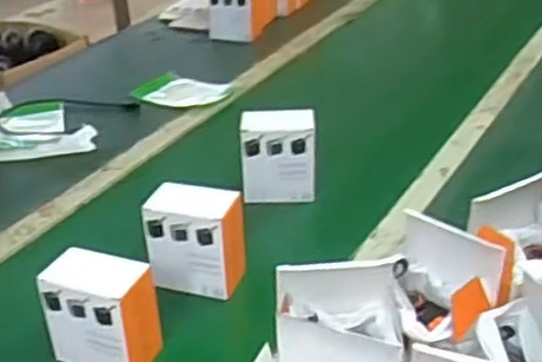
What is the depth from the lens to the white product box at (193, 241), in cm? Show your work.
Edges: (194, 185), (194, 295)
Physical size across the line of sight ~ 13.0 cm
Apparent size = 295 - 185 = 110 px
Focal length ~ 750 px
Depth = focal length * physical size / apparent size = 750 * 13.0 / 110 = 88.6 cm
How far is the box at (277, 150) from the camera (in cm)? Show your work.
Edges: (277, 110), (277, 203)
Physical size across the line of sight ~ 13.1 cm
Apparent size = 203 - 110 = 93 px
Depth = focal length * physical size / apparent size = 750 * 13.1 / 93 = 105.6 cm
